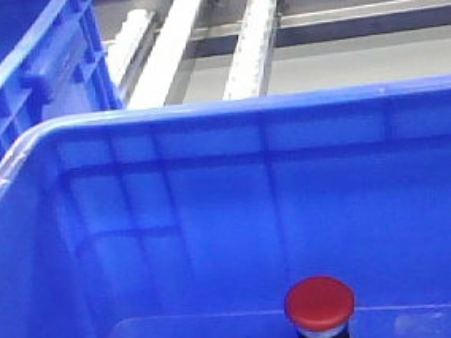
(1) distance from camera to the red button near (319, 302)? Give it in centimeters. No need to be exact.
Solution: Around 43 cm
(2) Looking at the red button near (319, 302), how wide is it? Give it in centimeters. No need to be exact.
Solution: Around 4 cm
